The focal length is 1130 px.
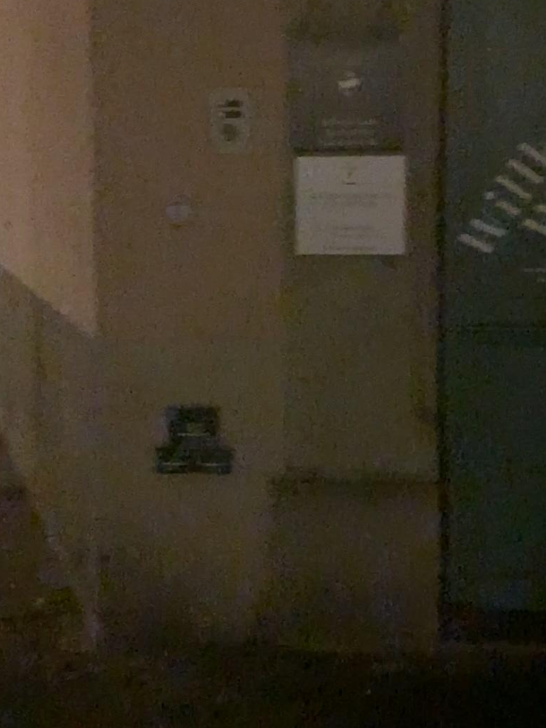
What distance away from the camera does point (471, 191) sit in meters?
3.08

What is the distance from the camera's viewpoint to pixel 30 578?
3888mm

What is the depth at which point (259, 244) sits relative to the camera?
3.20 metres

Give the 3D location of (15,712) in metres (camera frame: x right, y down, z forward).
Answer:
(-0.67, 0.91, 3.02)

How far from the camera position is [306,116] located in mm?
3069

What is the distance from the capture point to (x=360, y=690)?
9.88 feet

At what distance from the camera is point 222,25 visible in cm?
312

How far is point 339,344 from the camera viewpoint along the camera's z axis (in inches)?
125

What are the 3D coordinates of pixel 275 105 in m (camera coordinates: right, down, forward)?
(0.01, -0.71, 3.08)

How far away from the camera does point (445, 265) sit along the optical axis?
123 inches

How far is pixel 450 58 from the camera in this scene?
3.00m

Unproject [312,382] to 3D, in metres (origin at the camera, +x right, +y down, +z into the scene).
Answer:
(0.11, 0.05, 3.25)
